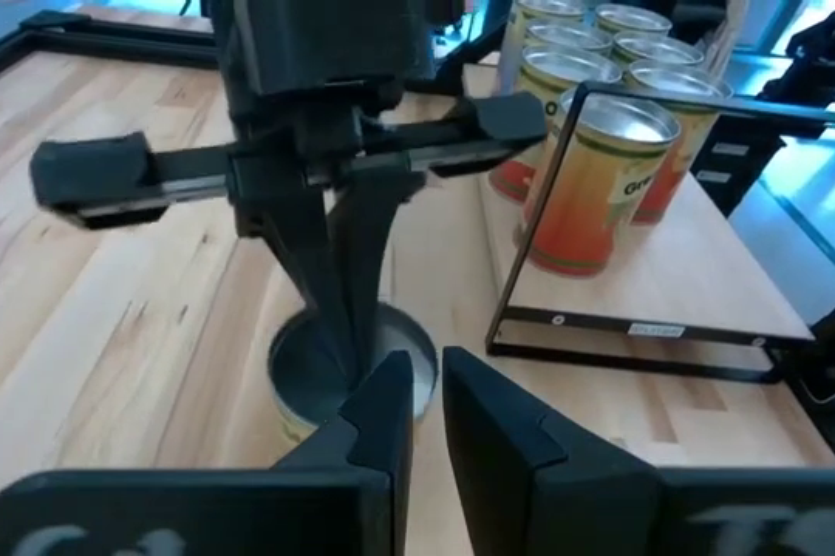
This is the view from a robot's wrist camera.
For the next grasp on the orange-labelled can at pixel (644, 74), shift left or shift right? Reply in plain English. Relative to my fingers, the orange-labelled can at pixel (644, 74) is on my right.
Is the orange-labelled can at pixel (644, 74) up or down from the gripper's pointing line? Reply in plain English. In the gripper's own frame, the vertical direction toward the orange-labelled can at pixel (644, 74) is up.
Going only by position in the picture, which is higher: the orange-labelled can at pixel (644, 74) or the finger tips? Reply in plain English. In the picture, the orange-labelled can at pixel (644, 74) appears higher than the finger tips.
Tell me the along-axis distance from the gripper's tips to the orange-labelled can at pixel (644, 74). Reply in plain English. In the gripper's forward direction, the gap from the tips to the orange-labelled can at pixel (644, 74) measures 0.273 metres.
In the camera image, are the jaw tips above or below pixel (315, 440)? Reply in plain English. The jaw tips appear above pixel (315, 440) in the camera image.
